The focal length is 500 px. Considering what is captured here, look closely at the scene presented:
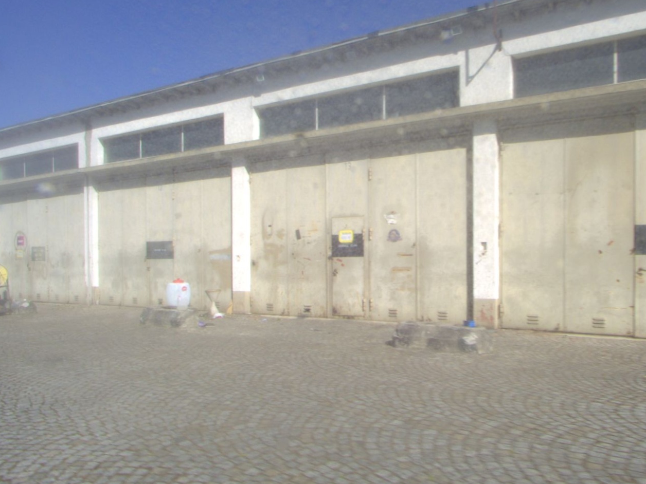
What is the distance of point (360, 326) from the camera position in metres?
10.1

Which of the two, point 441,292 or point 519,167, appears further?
point 441,292

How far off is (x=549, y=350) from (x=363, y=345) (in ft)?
9.22

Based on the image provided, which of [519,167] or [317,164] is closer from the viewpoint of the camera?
[519,167]

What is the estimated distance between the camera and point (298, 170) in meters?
11.7

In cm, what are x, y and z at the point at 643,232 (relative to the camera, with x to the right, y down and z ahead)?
(516, -15, 782)

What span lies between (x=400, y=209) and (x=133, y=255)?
8.42 metres

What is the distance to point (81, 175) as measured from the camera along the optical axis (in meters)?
16.1

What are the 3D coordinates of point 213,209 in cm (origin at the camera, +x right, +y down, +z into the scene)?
(-279, -80, 1320)

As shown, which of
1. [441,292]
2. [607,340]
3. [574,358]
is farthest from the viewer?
[441,292]

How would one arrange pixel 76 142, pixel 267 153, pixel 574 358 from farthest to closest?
pixel 76 142 → pixel 267 153 → pixel 574 358

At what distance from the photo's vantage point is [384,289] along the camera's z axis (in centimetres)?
1039

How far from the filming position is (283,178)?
471 inches

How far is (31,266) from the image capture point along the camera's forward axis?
17.8 m

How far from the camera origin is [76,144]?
1667cm

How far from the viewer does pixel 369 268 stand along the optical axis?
418 inches

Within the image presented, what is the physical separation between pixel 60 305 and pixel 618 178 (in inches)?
566

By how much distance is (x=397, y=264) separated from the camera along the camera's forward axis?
10229 mm

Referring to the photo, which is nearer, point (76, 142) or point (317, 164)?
point (317, 164)

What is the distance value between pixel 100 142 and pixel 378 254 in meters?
9.81

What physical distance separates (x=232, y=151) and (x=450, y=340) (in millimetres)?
7669

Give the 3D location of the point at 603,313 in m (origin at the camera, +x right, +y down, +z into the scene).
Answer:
(4.71, 1.15, 8.13)

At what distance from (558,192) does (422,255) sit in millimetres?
2749
